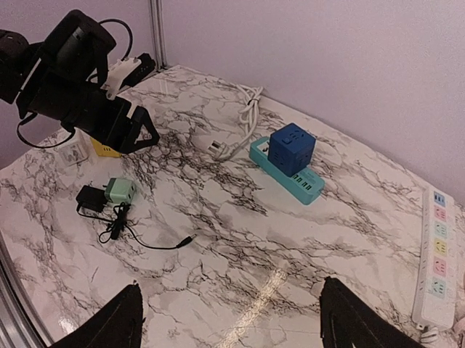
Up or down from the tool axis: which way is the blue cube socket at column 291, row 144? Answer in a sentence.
For pointing at the blue cube socket at column 291, row 144, the required vertical shift in the tool frame is down.
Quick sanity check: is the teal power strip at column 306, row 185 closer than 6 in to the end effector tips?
No
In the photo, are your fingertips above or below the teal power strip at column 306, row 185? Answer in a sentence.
In the photo, the fingertips are below the teal power strip at column 306, row 185.
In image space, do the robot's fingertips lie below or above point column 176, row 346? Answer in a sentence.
The robot's fingertips appear above point column 176, row 346 in the picture.
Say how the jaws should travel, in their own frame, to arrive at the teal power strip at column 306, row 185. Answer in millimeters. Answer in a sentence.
Measured from the fingertips in the end effector's frame, the teal power strip at column 306, row 185 lies 138 mm right, 116 mm down and 305 mm forward.
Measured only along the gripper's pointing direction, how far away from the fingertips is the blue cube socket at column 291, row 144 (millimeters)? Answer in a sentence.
Projected onto the approach axis, the distance from the fingertips to the blue cube socket at column 291, row 144 comes to 314 mm.
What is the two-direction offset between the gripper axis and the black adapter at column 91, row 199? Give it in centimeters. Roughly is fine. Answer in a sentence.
Aligning the claw with the black adapter at column 91, row 199 in the end effector's frame takes 23 cm left and 12 cm down.
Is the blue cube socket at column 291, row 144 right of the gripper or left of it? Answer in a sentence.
Compared with the jaws, the blue cube socket at column 291, row 144 is off to the right.
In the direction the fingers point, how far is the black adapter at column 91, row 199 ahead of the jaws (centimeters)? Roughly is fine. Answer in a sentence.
The gripper's remaining advance to be level with the black adapter at column 91, row 199 is 27 cm.
